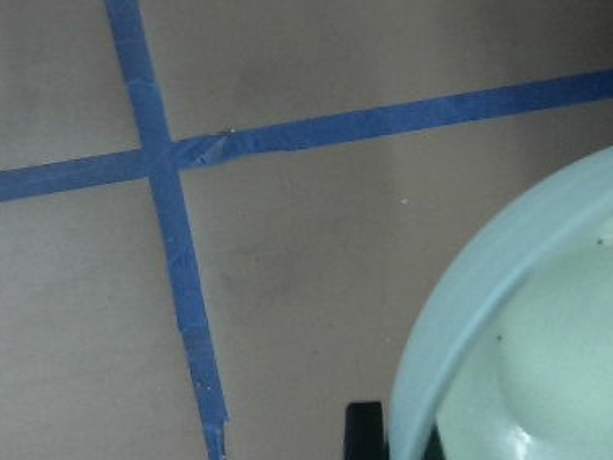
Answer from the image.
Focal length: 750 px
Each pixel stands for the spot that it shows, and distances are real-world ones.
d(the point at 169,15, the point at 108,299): 101 millimeters
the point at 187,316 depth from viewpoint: 272 millimeters
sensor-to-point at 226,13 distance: 236 millimeters
